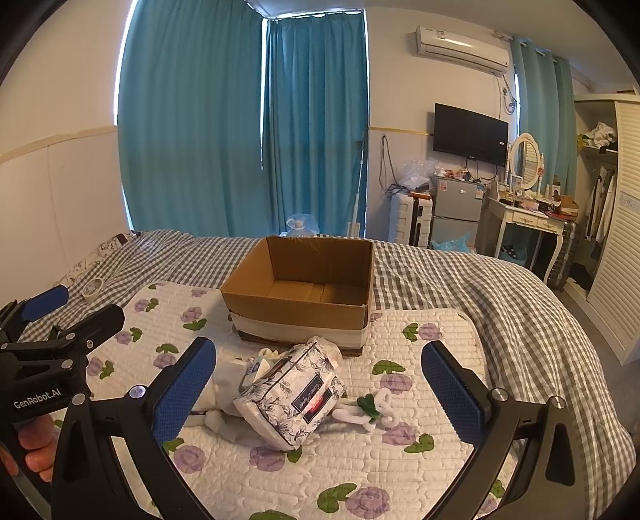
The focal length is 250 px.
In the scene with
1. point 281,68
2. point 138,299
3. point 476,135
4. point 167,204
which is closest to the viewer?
point 138,299

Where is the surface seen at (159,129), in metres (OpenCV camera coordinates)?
(-0.785, -0.681, 0.878)

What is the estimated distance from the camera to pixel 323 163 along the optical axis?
2.09 metres

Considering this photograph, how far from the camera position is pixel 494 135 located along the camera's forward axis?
150.2cm

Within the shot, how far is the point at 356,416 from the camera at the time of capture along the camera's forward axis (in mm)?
257

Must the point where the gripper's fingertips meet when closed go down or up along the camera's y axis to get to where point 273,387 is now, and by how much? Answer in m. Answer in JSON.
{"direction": "down", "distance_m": 0.089}

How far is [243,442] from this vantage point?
242mm

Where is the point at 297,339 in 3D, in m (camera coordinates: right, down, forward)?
(-0.033, 0.108, 0.362)

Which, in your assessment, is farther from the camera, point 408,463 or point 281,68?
point 281,68

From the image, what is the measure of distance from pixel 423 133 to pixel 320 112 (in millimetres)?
916

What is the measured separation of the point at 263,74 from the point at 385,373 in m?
2.44

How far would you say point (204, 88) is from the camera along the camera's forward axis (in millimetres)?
1075

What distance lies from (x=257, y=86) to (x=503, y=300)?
2.29m

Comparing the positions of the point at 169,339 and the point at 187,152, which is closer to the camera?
the point at 169,339

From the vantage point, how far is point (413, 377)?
325mm

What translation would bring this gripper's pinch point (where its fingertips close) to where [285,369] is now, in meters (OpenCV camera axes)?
(-0.040, 0.075, 0.127)

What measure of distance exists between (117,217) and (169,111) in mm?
632

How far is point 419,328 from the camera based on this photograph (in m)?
0.41

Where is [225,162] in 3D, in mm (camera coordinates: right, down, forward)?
(-646, -728, 1498)

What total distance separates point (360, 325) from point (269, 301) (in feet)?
0.42

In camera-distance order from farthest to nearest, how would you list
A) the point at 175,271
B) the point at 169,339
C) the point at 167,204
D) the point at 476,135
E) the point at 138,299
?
the point at 476,135, the point at 167,204, the point at 175,271, the point at 138,299, the point at 169,339

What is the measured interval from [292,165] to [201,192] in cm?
107.2

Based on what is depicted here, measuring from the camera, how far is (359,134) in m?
1.94

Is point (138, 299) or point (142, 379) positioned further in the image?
point (138, 299)

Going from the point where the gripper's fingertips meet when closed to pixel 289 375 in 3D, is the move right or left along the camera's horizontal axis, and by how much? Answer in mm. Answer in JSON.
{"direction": "left", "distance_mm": 34}

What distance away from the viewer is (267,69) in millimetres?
1685

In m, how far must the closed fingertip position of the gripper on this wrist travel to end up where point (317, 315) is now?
0.20
